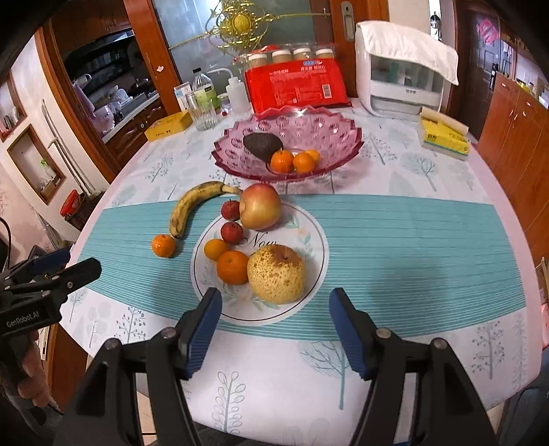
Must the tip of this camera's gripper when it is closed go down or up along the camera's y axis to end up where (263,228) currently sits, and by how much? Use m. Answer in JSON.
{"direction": "up", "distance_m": 0.047}

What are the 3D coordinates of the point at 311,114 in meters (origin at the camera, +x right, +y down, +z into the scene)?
(0.080, -0.272, 0.410)

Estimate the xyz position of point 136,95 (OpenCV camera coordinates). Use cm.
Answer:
(-129.1, -130.4, 129.4)

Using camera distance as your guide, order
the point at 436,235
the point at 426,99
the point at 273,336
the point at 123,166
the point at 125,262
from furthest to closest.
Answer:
the point at 123,166 > the point at 426,99 > the point at 125,262 > the point at 436,235 > the point at 273,336

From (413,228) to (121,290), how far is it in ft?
1.653

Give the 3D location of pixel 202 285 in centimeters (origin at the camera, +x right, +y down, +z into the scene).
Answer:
(-10.4, 7.1, 28.0)

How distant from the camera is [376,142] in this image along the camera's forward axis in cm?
40.8

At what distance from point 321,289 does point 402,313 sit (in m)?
0.111

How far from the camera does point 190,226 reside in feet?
1.137

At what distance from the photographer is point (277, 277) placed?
8.24 inches

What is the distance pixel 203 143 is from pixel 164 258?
1.180 feet

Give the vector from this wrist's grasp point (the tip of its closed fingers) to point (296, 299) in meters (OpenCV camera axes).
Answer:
(0.025, 0.042, 0.119)

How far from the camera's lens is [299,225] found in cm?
31.1

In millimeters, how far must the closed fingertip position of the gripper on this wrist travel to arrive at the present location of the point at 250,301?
140

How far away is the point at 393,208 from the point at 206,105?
57.2 cm

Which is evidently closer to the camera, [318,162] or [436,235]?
[436,235]

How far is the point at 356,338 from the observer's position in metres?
0.075

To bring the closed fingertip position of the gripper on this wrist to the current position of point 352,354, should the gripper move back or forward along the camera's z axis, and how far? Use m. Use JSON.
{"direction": "back", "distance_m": 0.052}

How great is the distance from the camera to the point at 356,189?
13.15 inches

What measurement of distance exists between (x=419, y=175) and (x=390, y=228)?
6.50 inches

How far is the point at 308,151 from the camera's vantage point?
36.2 cm

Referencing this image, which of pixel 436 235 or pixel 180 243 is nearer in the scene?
pixel 436 235

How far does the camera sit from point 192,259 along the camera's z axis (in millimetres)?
307

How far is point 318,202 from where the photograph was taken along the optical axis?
331 mm

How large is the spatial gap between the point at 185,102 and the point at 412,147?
2.592ft

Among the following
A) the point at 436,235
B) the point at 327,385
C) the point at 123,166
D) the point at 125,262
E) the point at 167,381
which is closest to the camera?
the point at 167,381
